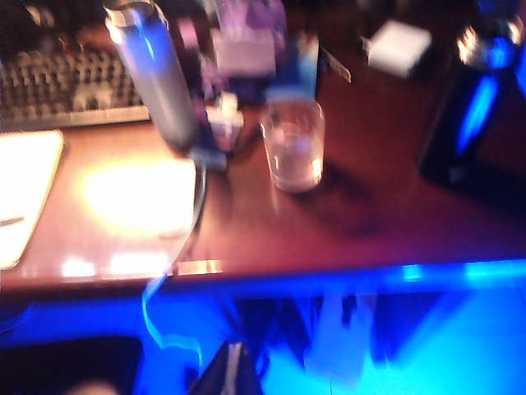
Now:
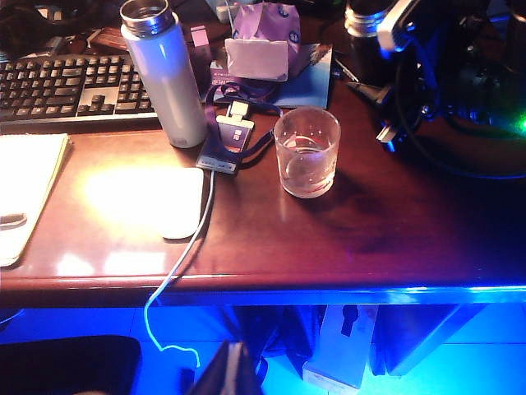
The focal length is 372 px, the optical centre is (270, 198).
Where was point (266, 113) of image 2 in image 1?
[256, 107]
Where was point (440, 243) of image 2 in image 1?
[429, 229]
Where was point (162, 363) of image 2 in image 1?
[166, 362]
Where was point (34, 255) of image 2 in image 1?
[34, 256]
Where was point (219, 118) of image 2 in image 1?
[209, 114]
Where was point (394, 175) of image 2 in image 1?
[383, 164]
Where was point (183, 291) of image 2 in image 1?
[180, 286]
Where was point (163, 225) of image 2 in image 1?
[158, 222]
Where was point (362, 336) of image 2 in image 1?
[362, 326]
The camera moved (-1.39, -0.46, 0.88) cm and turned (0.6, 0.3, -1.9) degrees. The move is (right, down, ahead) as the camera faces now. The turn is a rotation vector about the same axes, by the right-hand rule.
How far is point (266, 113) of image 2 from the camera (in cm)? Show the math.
Same point in image 1: (256, 107)
Lens distortion: small
Without the rotation = (256, 107) rotated by (-0.6, -0.3, 1.9) degrees = (257, 111)
Parallax in x = 257 − 266 = -9 px, too small to triangulate
Depth by eye ≈ 59.4 cm
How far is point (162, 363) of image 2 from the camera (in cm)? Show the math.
Same point in image 1: (166, 362)
Lens distortion: small
Without the rotation = (166, 362) rotated by (-0.6, -0.3, 1.9) degrees = (158, 363)
Parallax in x = 158 − 162 = -4 px, too small to triangulate
Depth by eye ≈ 118.1 cm
